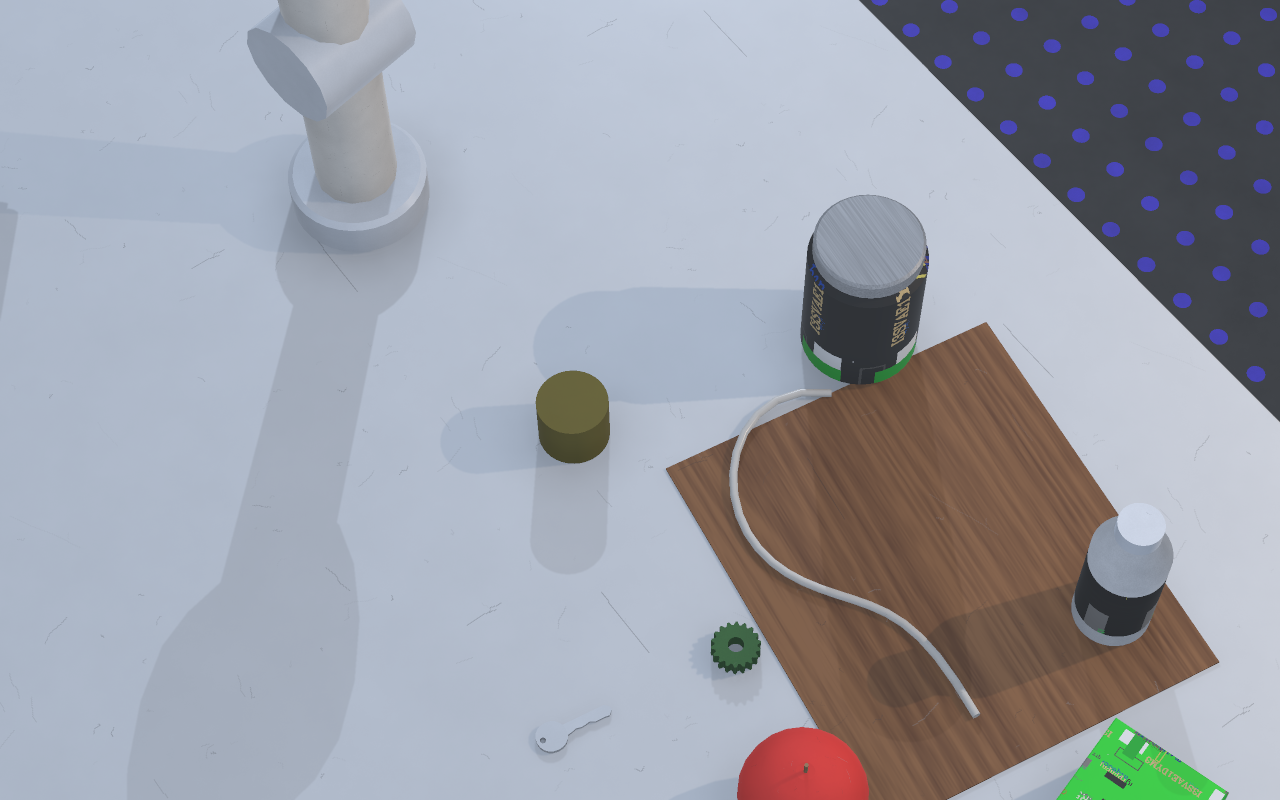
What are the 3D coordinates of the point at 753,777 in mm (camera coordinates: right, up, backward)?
(70, -232, -1539)

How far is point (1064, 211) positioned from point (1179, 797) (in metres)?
0.48

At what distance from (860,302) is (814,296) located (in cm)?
3.9

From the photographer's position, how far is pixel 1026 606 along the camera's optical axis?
1662 mm

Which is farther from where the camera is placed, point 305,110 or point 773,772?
point 305,110

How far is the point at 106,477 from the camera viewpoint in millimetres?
1720

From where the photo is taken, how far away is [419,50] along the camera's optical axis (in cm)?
190.1

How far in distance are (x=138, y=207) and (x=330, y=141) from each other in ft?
0.62

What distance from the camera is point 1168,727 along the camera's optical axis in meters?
1.62

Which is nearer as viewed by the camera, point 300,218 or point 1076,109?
point 300,218

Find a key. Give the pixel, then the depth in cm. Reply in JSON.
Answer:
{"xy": [562, 732], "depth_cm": 161.9}

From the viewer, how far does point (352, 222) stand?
5.843 ft

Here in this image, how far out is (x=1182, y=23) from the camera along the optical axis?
9.634 ft

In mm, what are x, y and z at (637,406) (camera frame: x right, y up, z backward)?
(-2, -5, -1743)

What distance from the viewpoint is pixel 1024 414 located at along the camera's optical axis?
1.74 metres

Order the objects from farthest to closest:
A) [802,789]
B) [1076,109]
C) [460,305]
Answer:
[1076,109], [460,305], [802,789]

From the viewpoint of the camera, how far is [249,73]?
1.89 m

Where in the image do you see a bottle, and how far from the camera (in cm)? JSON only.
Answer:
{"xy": [1123, 576], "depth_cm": 156.9}

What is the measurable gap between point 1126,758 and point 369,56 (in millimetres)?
663
